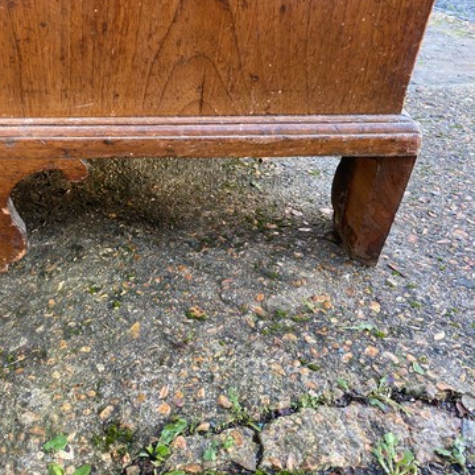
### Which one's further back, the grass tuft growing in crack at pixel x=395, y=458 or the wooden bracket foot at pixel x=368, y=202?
The wooden bracket foot.

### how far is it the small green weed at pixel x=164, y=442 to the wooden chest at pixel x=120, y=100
~296 millimeters.

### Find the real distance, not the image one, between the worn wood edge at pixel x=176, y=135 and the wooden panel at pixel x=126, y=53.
~86 millimeters.

